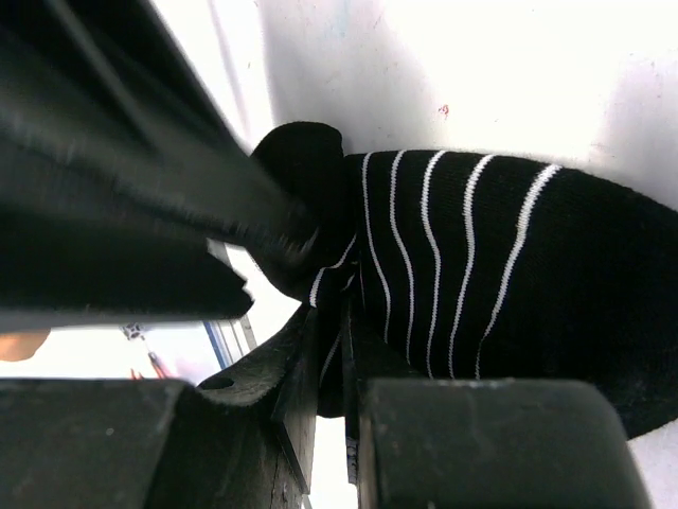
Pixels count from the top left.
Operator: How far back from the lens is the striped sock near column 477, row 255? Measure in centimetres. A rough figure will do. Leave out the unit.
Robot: 9
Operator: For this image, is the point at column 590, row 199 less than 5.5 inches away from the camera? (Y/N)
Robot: Y
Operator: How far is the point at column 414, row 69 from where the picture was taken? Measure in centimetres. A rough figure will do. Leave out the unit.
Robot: 9
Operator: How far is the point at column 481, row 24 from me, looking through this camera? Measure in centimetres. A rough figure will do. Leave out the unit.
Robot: 8
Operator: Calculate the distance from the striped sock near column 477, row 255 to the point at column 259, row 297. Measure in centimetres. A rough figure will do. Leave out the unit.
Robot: 16
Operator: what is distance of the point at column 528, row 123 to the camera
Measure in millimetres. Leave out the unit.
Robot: 80
